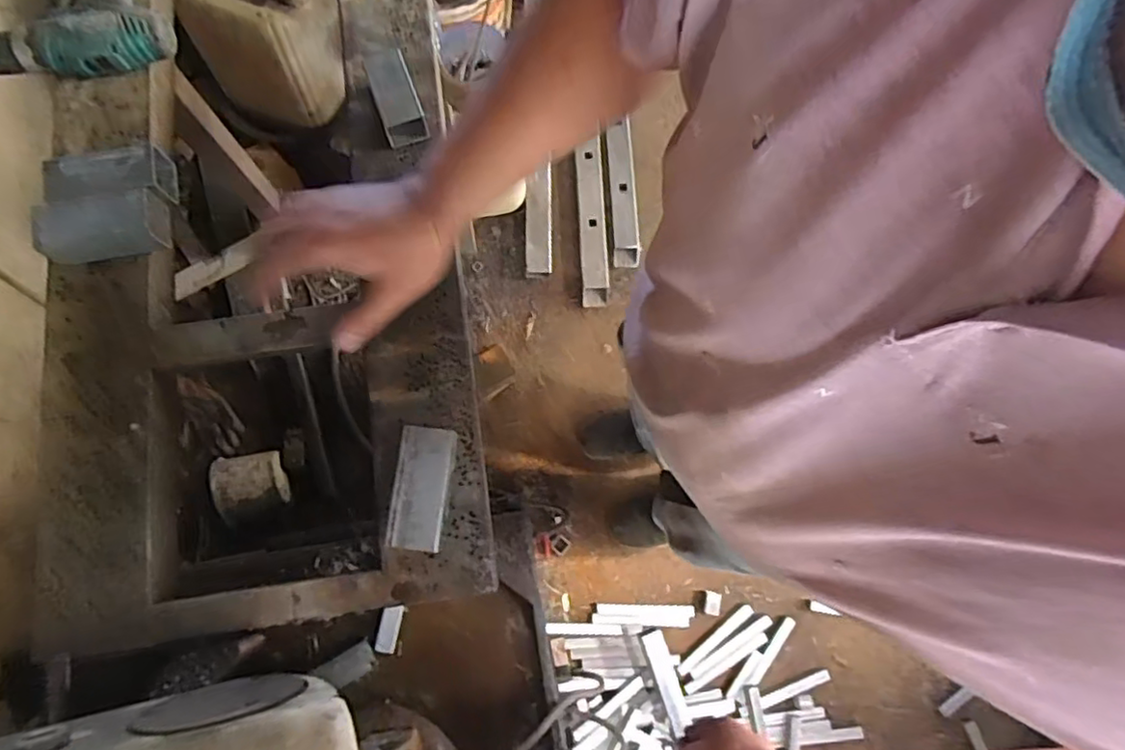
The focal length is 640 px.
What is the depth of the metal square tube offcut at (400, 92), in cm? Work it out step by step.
Endpoints: (378, 48), (413, 145)
True size ≈ 10.6 cm
Size in the image = √((413 − 378)² + (145 − 48)²) = 103 px
Distance = focal length × true size ÷ size in the image = 640 × 10.6 ÷ 103 = 65.9 cm
